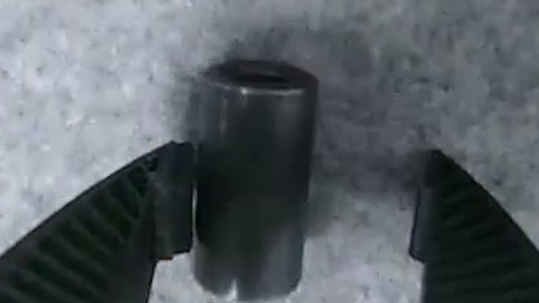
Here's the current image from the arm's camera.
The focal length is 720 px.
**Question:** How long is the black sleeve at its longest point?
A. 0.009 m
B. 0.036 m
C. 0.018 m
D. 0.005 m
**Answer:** B

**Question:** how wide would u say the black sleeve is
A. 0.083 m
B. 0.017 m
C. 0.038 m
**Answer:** B

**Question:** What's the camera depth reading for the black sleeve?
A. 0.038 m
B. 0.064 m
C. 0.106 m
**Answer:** C

